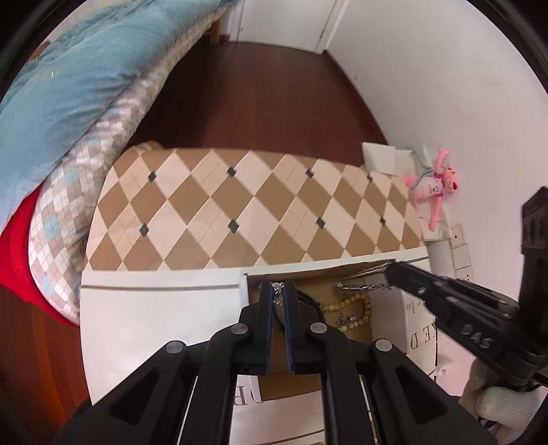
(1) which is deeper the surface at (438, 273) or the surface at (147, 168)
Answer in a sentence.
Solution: The more distant is the surface at (438, 273).
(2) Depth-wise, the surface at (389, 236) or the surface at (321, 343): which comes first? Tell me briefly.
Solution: Closer: the surface at (321, 343)
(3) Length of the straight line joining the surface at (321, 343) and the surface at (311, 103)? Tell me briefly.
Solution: Somewhere around 1.359 meters.
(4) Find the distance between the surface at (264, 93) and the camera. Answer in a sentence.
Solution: The depth is 1.057 meters.
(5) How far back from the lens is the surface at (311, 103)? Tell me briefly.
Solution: 1.118 meters.
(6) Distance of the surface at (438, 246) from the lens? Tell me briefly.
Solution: Maybe 0.720 meters.
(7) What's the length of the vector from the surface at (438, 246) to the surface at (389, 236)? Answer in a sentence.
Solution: My estimate is 0.665 meters.
